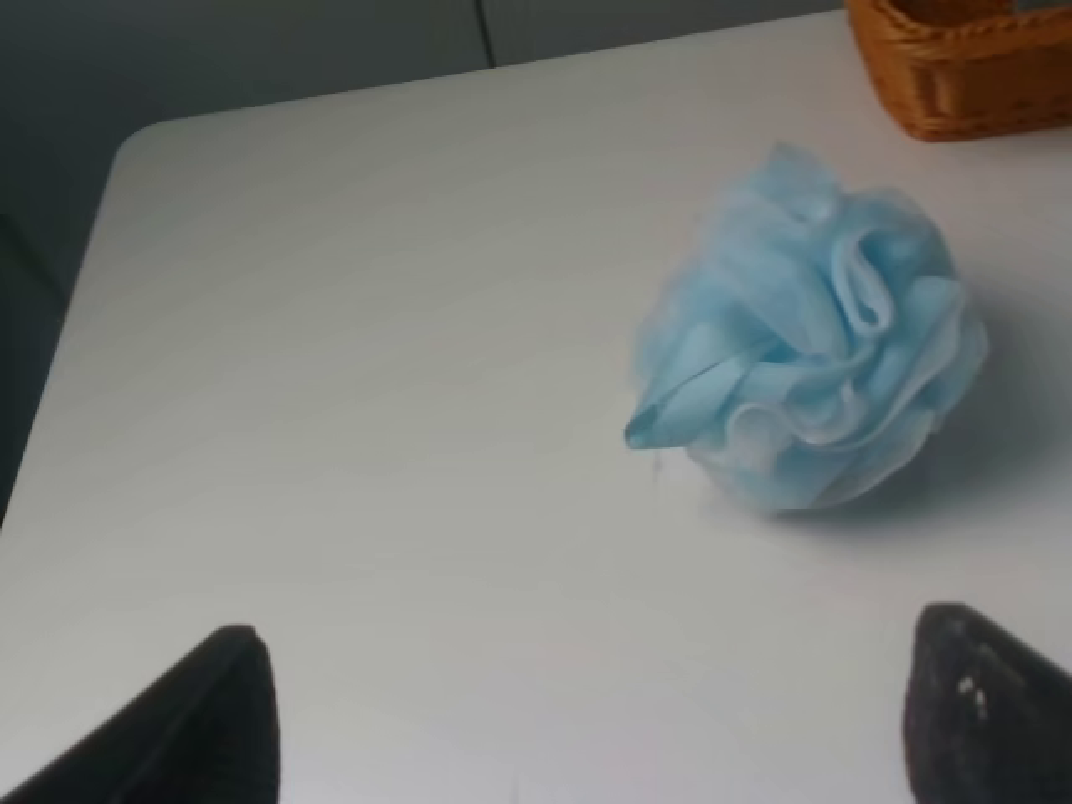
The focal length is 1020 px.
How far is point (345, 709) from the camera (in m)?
0.406
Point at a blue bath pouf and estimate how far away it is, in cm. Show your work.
Location: (809, 377)
Edges: (725, 490), (902, 198)
Size in pixels = √((902 − 725)² + (490 − 198)²) = 341 px
Actual size ≈ 13.2 cm
Distance from the camera = focal length × actual size / size in pixels = 1020 × 13.2 / 341 = 39.5 cm
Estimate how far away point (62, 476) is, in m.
0.504
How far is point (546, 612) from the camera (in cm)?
42.1
